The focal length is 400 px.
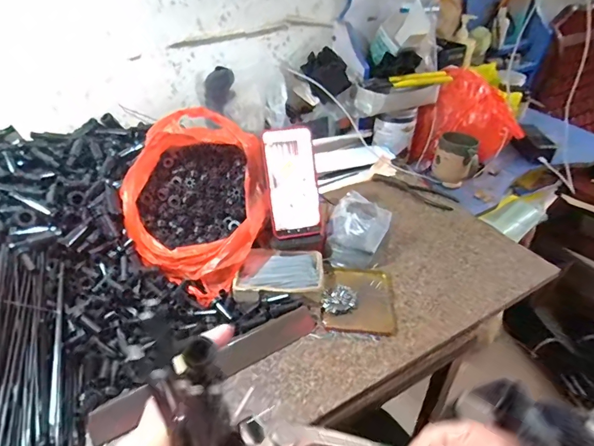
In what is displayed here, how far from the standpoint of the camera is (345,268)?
0.638m

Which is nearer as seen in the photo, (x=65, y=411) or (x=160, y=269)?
(x=65, y=411)

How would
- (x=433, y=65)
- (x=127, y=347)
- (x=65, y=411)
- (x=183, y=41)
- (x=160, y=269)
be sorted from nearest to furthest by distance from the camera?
(x=65, y=411) < (x=127, y=347) < (x=160, y=269) < (x=183, y=41) < (x=433, y=65)

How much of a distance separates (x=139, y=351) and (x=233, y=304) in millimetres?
132

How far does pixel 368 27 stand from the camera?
0.951m

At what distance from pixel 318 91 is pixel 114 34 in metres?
0.417

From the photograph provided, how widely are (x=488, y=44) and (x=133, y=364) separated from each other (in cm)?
124.2

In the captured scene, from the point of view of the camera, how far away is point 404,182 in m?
0.849

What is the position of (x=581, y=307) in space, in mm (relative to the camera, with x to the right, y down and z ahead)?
(970, 290, 1381)

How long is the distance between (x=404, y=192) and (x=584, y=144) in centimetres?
78.9

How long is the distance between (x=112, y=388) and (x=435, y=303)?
1.452 ft

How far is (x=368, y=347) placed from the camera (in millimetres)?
532

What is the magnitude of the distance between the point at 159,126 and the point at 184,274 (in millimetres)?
241

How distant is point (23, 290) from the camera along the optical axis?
0.496 metres

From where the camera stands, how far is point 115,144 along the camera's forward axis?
2.442 feet

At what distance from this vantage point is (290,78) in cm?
99.5

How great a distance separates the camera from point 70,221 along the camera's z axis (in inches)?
22.26

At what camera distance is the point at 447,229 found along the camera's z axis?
0.717 m

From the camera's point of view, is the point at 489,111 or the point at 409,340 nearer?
the point at 409,340

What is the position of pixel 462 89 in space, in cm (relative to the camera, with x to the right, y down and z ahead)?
(38.0, -30.5, 93.1)

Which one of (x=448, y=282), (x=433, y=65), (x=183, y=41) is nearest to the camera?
(x=448, y=282)

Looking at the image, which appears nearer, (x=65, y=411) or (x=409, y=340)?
(x=65, y=411)

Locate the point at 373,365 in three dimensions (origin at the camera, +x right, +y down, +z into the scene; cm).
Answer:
(9.7, 18.0, 50.8)
